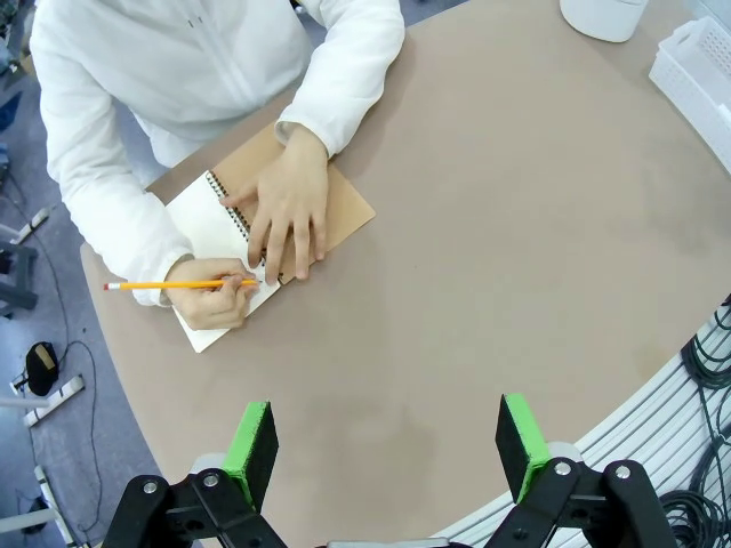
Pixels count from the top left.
Find out if the spiral notebook is farther than 1000mm from the camera
(Use none if it's out of view.)
no
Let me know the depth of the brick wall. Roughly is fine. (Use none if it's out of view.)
none
The point at (205,346) or the point at (127,464), which one's closer?
the point at (205,346)
Which of the point at (79,238) and the point at (243,337) is at the front, depth-wise?
the point at (243,337)
Find the paper and give the pixel. (Use none if it's out of view.)
(194,223)
